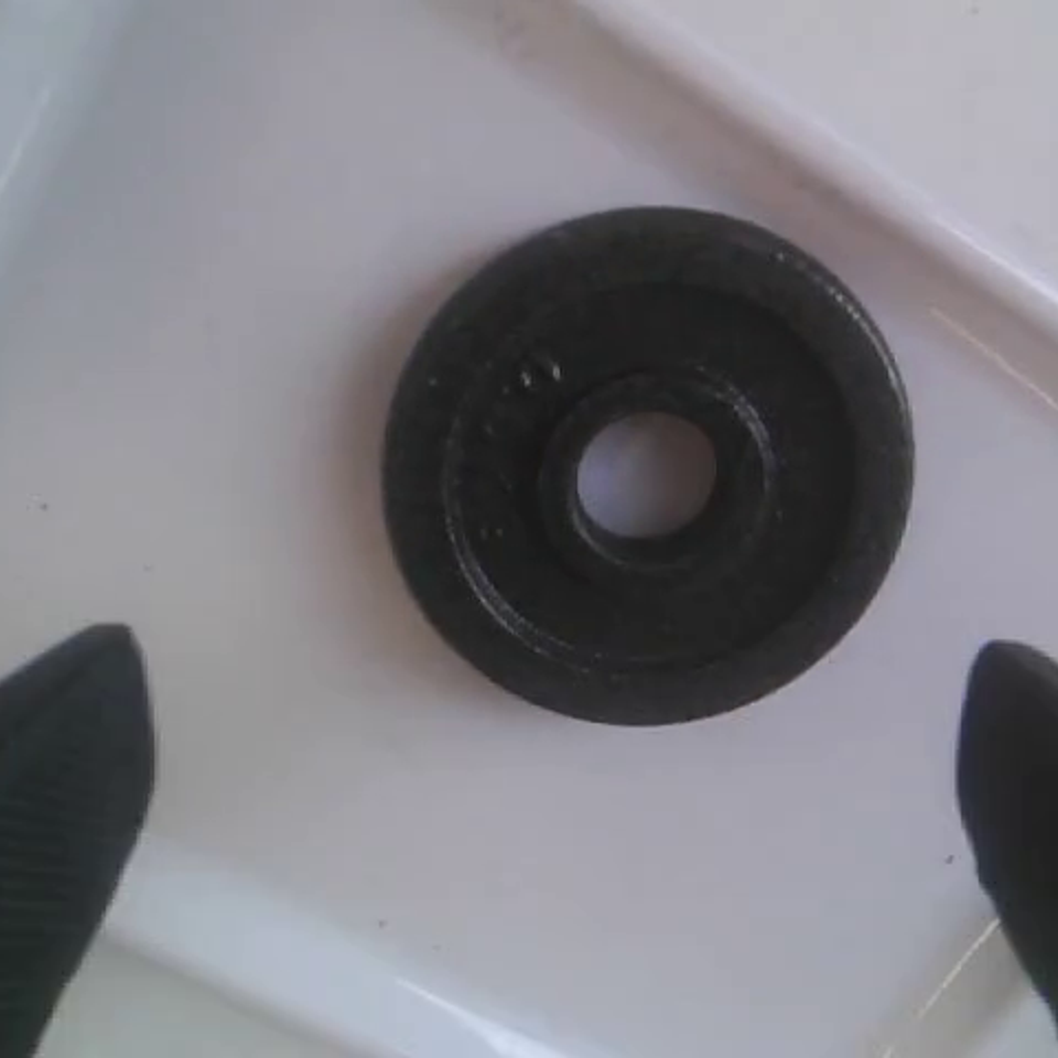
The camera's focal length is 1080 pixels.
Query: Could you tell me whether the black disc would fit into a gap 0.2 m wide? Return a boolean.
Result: true
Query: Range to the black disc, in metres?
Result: around 0.190 m
